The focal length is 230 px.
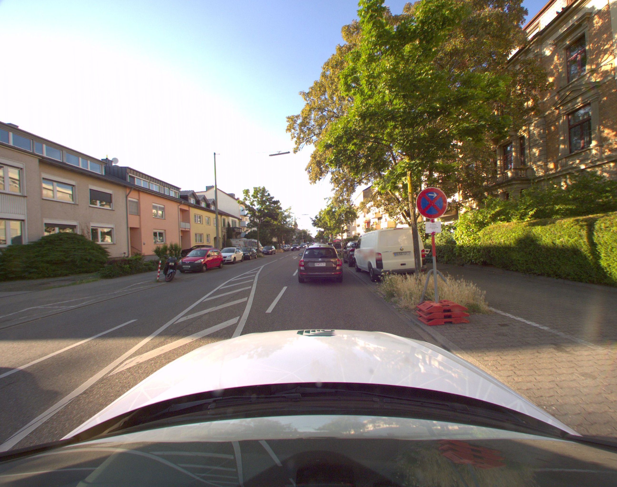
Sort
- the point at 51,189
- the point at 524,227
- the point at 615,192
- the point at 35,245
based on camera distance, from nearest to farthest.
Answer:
the point at 524,227 < the point at 615,192 < the point at 35,245 < the point at 51,189

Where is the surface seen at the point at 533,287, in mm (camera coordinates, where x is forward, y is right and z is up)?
(6142, 5860, -1194)

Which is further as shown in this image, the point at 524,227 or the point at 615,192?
the point at 615,192

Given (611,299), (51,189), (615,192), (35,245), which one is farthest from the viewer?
(51,189)

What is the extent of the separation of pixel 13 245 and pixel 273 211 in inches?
799

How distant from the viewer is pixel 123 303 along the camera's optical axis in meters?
6.95

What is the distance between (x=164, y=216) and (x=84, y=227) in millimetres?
10008

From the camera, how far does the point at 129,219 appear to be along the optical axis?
23295 millimetres

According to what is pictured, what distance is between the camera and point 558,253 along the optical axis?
20.5 feet

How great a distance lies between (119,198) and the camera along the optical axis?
22160 mm

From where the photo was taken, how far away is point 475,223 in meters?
9.85

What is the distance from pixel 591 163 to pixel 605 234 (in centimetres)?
1063

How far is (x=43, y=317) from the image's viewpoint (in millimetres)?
5864

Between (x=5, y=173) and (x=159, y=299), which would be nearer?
(x=159, y=299)

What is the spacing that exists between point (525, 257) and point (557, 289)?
5.52 feet

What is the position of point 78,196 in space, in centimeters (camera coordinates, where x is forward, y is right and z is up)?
(1826, -1856, 356)

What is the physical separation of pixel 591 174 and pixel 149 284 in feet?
67.8

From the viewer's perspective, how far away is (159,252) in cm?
2228

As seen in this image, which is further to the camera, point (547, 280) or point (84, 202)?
point (84, 202)

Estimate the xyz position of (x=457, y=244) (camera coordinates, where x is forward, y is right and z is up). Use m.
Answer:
(10.81, 6.79, -0.09)

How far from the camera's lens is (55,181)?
1676cm

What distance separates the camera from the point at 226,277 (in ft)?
37.9

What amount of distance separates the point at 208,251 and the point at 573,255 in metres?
16.7
